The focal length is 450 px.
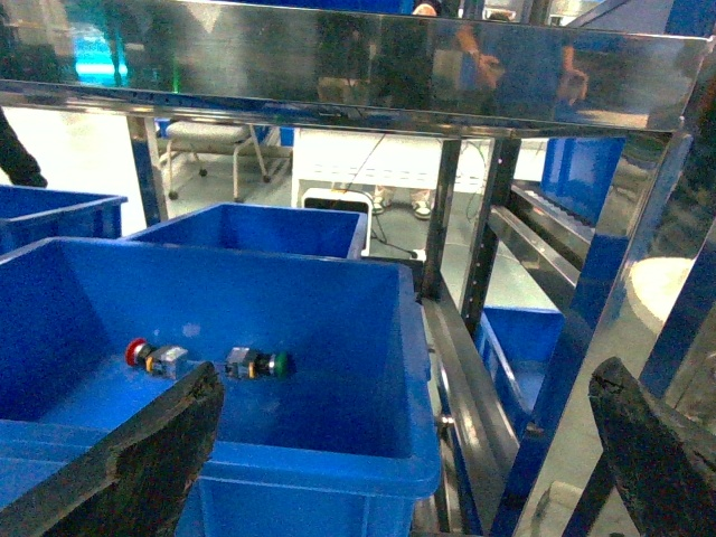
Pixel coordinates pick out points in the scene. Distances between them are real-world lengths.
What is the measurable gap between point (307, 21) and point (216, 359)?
0.52 m

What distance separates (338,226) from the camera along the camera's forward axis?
106.5 cm

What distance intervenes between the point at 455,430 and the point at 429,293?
47.6cm

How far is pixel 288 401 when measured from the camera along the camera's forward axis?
0.56 metres

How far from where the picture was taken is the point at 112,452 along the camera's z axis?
6.9cm

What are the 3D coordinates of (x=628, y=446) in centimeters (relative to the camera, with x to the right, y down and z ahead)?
(5.0, 3.2, 8.6)

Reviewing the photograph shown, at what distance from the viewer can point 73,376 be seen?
58.4 centimetres

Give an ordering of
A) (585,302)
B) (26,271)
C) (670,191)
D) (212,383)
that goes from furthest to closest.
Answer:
(26,271) > (585,302) > (670,191) > (212,383)

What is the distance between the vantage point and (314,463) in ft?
0.83

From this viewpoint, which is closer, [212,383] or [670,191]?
[212,383]

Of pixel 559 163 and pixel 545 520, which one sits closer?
pixel 545 520

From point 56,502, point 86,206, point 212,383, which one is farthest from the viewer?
point 86,206

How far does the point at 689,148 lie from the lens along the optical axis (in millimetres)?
213

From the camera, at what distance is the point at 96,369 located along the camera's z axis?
0.60 m

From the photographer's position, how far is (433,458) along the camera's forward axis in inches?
10.51

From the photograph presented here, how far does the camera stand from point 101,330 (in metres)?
0.63

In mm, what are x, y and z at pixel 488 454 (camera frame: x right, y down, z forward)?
(144, 211, 535)

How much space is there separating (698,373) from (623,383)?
0.29 meters

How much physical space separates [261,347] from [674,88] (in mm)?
539

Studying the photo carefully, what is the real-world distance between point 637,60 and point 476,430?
1.569 ft

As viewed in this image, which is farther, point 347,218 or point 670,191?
point 347,218

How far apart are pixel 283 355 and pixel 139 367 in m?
0.20

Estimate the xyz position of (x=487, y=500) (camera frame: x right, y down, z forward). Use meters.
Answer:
(0.127, 0.236, 0.476)
